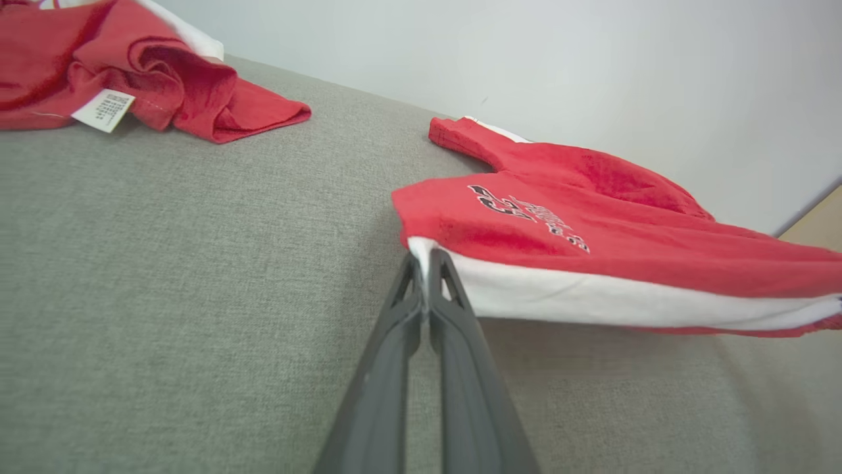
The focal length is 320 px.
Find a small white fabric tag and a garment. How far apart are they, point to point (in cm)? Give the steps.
Small white fabric tag: pixel (100, 112), depth ≈ 17.0 cm
Garment: pixel (83, 50), depth ≈ 16.9 cm
Gap across the image ≈ 3.8 cm
Depth gap = 17.0 − 16.9 = 0.1 cm
Total distance = √(gap across the image² + depth gap²) = √(3.8² + 0.1²) = 3.8 cm
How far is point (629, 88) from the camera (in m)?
0.630
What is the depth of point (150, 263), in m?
0.135
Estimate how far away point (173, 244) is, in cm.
14.4
